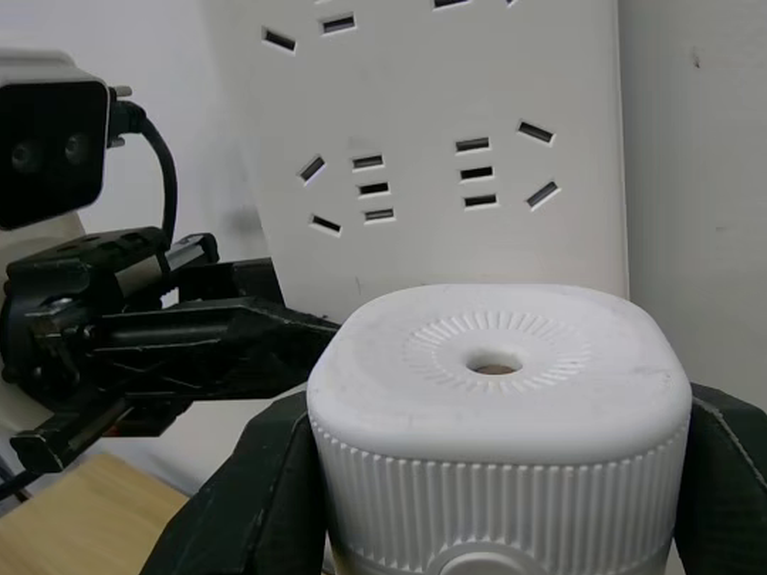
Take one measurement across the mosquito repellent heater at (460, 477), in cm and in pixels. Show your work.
Actual size ~ 4.8 cm
Edges: (324, 477), (681, 477)
Size in pixels = 681 - 324 = 357 px
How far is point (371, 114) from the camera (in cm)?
11.1
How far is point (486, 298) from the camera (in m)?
0.106
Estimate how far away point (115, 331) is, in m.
0.140
